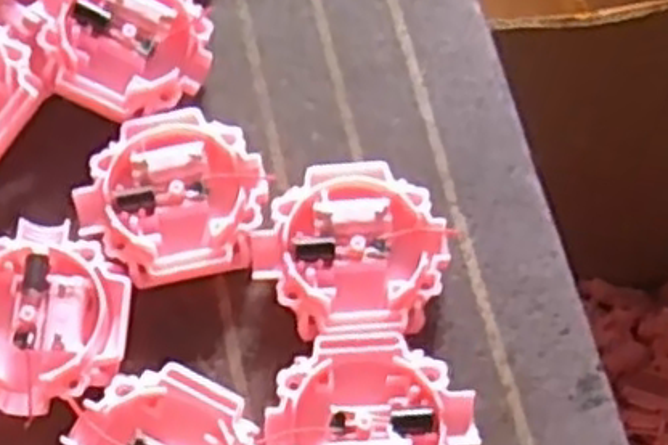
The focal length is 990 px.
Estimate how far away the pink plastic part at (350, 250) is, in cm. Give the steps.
Endpoints: (250, 248), (449, 248)
Physical size ≈ 5.8 cm
Size in the image = 449 - 250 = 199 px
Depth = focal length * physical size / size in the image = 990 * 5.8 / 199 = 28.9 cm
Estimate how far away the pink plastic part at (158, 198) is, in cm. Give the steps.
Endpoints: (71, 195), (269, 195)
Physical size ≈ 5.9 cm
Size in the image = 269 - 71 = 198 px
Depth = focal length * physical size / size in the image = 990 * 5.9 / 198 = 29.5 cm
